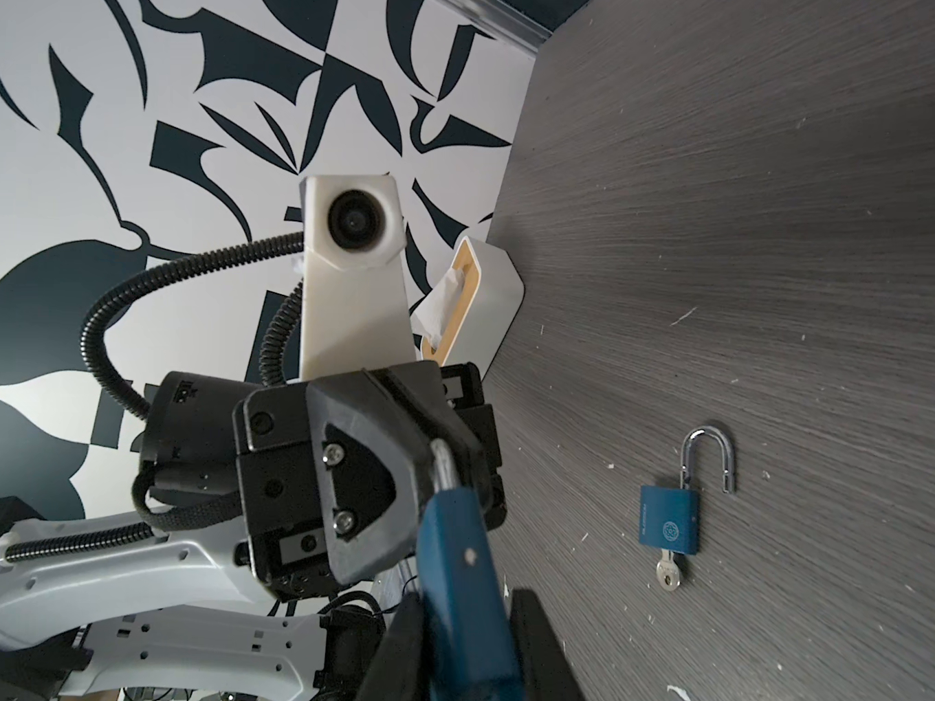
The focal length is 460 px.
Pushing the blue metal padlock at 667,514 rightward: does that bring it nearer the image centre?
Options: yes | no
Answer:
no
In standard image coordinates, is the x value of the small silver key at 667,572 less than half the image width?
Options: no | yes
Answer:
no
Turning the picture 90 degrees anticlockwise into portrait, which half would hold the small silver key at 667,572, the top or bottom?
Options: top | bottom
Answer:
top
Swinging the camera right or left: which one points it more away from the blue metal padlock at 667,514?
Options: right | left
Answer:
left
